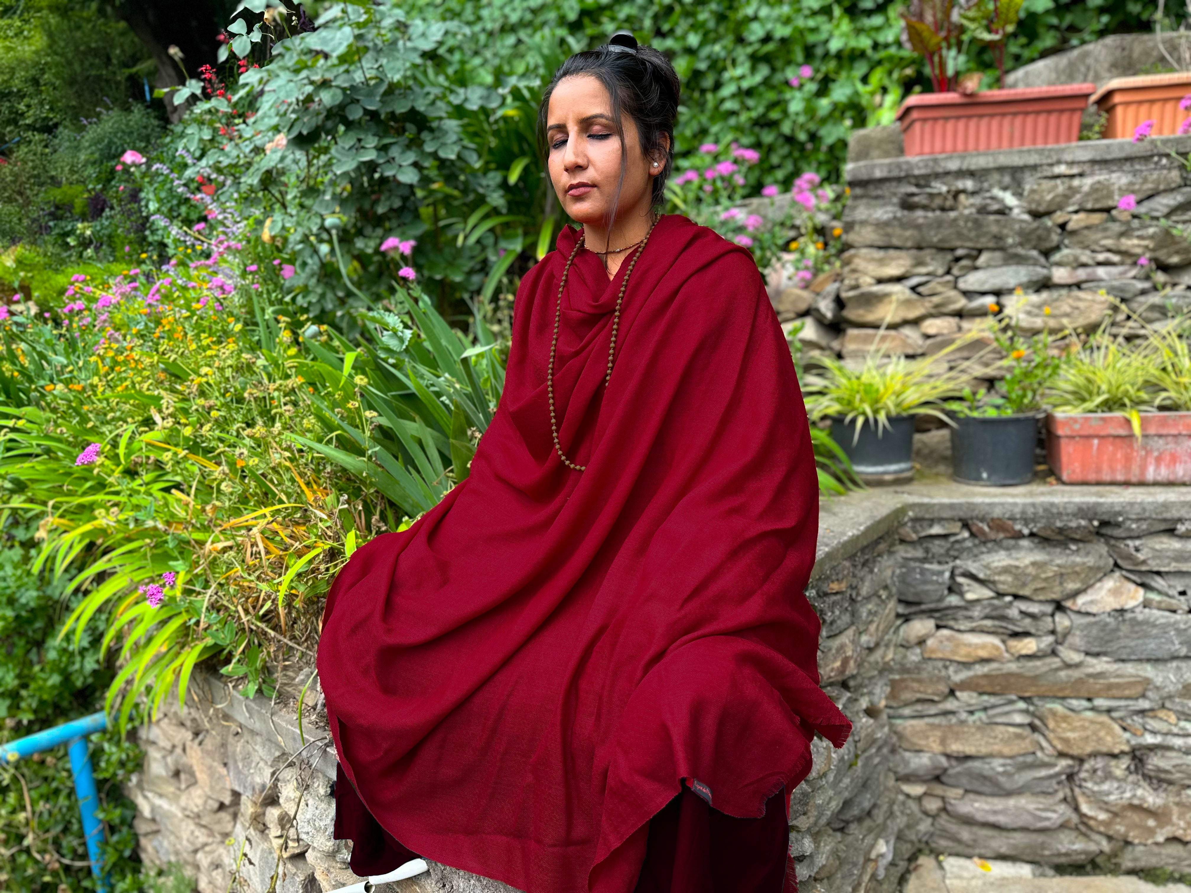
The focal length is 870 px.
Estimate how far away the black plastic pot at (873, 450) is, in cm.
318.0
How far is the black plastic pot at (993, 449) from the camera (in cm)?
309.6
